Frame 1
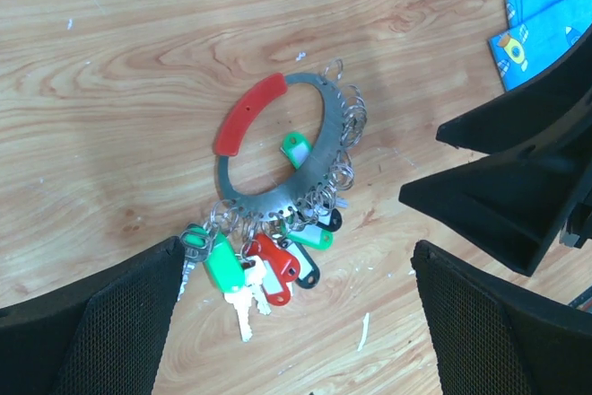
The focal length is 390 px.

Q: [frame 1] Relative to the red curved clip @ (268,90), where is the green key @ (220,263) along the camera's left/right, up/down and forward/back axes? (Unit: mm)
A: 33 left / 132 down / 22 back
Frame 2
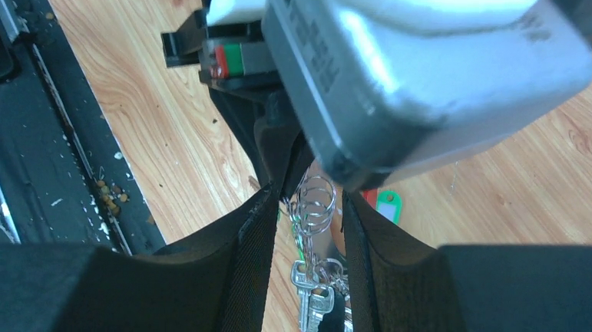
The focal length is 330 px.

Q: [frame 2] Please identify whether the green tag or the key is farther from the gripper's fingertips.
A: green tag
